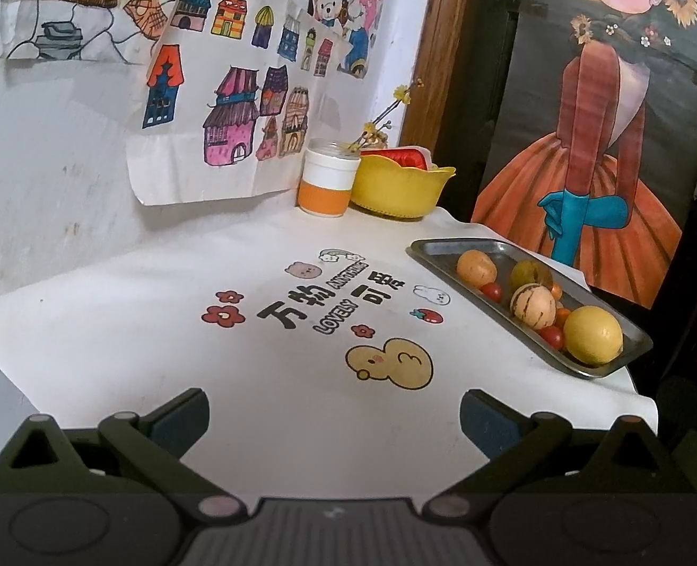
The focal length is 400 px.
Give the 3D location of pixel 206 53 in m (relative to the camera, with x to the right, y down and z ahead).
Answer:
(-0.136, -0.227, 0.319)

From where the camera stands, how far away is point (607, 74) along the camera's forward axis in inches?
28.82

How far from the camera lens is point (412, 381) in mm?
254

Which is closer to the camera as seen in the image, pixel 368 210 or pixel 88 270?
pixel 88 270

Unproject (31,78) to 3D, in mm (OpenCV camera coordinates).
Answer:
(-220, -148, 178)

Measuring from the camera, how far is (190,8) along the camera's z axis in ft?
0.907

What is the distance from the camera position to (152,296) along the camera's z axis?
0.274 m

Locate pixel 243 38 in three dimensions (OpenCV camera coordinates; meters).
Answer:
(-0.108, -0.259, 0.345)

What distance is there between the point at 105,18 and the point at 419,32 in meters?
0.664

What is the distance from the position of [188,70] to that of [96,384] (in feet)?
0.956

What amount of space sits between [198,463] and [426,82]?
782 millimetres

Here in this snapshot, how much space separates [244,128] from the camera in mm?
412

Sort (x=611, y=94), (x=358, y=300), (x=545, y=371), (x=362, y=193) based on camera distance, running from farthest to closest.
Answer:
(x=611, y=94) > (x=362, y=193) > (x=358, y=300) > (x=545, y=371)

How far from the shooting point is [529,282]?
392mm

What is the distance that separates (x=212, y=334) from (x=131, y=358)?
0.196 feet

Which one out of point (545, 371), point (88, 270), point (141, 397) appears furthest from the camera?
point (545, 371)

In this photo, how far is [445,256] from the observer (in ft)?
1.746

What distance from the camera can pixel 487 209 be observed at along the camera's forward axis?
97.1 cm

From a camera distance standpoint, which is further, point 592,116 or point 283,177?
point 592,116

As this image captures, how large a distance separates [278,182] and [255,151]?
0.287 feet

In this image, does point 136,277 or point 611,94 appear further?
point 611,94

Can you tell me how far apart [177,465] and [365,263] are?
385mm

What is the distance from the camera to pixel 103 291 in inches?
10.17
